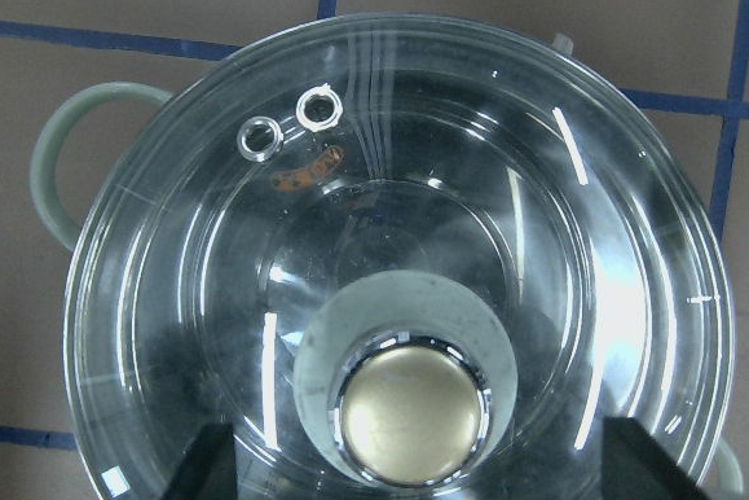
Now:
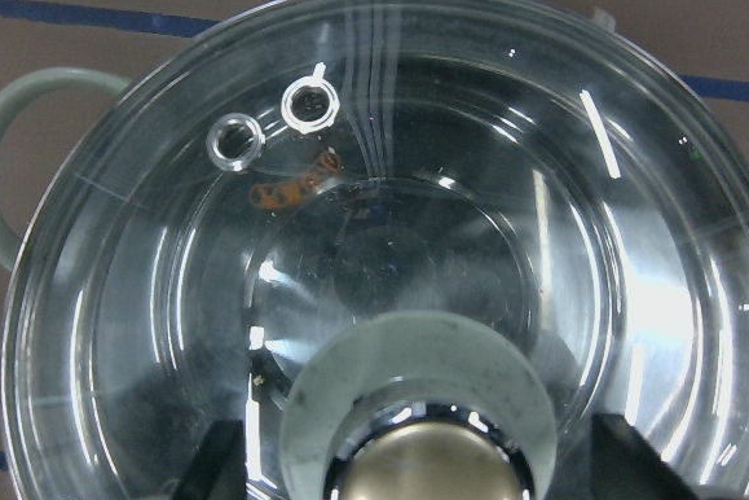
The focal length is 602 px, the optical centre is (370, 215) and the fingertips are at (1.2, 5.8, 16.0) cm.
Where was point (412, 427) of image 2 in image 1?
[398, 350]
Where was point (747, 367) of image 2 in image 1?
[688, 350]
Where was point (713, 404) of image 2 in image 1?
[660, 380]
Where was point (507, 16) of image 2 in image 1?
[478, 40]
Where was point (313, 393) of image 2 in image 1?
[320, 336]
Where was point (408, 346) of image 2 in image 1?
[396, 296]
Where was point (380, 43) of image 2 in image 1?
[378, 62]
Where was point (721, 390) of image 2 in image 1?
[669, 371]
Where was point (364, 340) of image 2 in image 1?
[361, 293]
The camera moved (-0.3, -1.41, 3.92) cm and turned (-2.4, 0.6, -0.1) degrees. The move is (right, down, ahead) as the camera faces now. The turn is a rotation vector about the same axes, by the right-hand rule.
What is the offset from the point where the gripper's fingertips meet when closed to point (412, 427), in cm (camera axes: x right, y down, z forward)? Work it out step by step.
In image 1: (398, 350)
Lens distortion: small
With the camera's turn undone = (398, 350) rotated by (2.4, -0.6, 0.1) degrees = (391, 324)
Disparity in y = 324 - 427 = -103 px
Pixels from centre = 324 - 215 = 109 px
Depth = (focal length * move down - pixels from centre * move ahead) / disparity = (602 * (-1.41) - 109 * 3.92) / (-103) = (-848.82 - 427.28) / (-103) = -1276.1 / (-103) = 12.4 cm
Right of the camera = (x - centre x) * depth / focal length = (412 - 370) * 12.4 / 602 = 0.9 cm
Down from the camera = (y - centre y) * depth / focal length = (427 - 215) * 12.4 / 602 = 4.4 cm
Offset = (right, down, depth) - fingertips = (0.9, 4.4, 12.4) - (1.2, 5.8, 16.0) = (-0.3, -1.4, -3.6) cm
Between the fingers? maybe
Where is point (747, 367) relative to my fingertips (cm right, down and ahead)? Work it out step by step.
In image 1: (688, 350)
Lens distortion: small
With the camera's turn undone = (688, 350) rotated by (2.4, -0.6, 0.1) degrees = (677, 324)
Disparity in x = 677 - 747 = -70 px
Pixels from centre = 677 - 370 = 307 px
Depth = (focal length * move right - pixels from centre * move ahead) / disparity = (602 * (-0.3) - 307 * 3.92) / (-70) = (-180.6 - 1203.44) / (-70) = -1384.04 / (-70) = 19.8 cm
Right of the camera = (x - centre x) * depth / focal length = (747 - 370) * 19.8 / 602 = 12.4 cm
Down from the camera = (y - centre y) * depth / focal length = (367 - 215) * 19.8 / 602 = 5.0 cm
Offset = (right, down, depth) - fingertips = (12.4, 5.0, 19.8) - (1.2, 5.8, 16.0) = (11.2, -0.8, 3.8) cm
Between the fingers? no
